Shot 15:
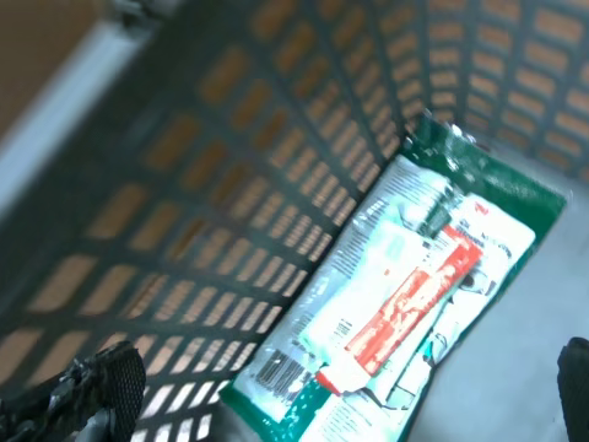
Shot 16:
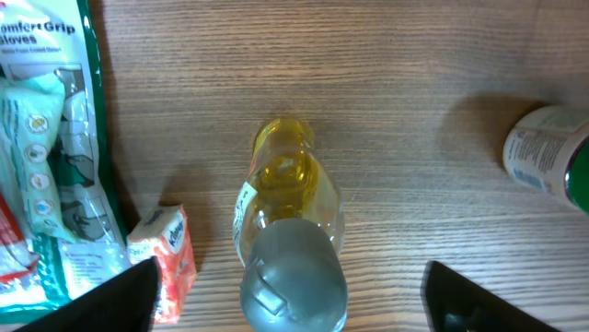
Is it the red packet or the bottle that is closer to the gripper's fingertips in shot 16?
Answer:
The red packet
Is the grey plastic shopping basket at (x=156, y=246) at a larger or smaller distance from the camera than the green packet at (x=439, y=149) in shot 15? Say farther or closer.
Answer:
Closer
